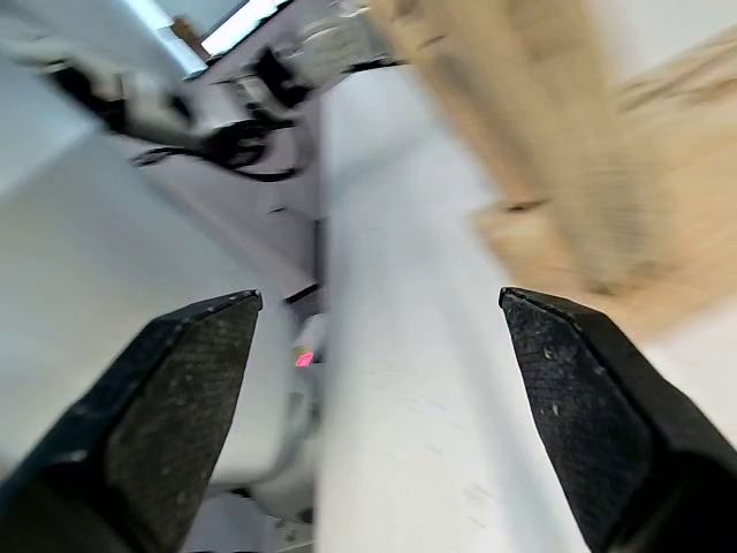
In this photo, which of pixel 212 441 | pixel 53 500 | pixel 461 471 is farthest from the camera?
pixel 461 471

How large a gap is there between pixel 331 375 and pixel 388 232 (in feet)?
0.551

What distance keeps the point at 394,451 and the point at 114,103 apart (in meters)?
0.364

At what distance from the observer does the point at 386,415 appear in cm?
23.8

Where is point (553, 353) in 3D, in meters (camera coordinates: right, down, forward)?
(0.037, 0.013, 0.073)

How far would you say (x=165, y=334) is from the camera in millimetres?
64

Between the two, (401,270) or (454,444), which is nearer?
(454,444)

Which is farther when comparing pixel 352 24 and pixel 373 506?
pixel 352 24

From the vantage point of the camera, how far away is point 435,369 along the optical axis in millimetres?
240

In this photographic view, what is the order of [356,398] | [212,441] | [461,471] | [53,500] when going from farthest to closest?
[356,398], [461,471], [212,441], [53,500]

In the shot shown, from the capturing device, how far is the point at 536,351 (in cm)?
8.1

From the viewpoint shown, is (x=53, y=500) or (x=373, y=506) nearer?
(x=53, y=500)

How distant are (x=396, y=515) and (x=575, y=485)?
15.6cm

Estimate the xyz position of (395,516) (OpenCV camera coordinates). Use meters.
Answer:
(0.012, 0.126, 0.194)

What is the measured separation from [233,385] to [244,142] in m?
0.372

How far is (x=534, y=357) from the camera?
82 mm

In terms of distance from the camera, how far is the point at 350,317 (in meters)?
0.323

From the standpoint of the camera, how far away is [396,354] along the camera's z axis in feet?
0.872

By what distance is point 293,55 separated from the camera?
14.21 inches

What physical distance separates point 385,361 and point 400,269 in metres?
0.098

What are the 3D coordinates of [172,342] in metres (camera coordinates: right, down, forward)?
(-0.036, 0.010, 0.062)

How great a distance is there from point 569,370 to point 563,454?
0.018 metres

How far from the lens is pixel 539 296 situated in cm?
8.5
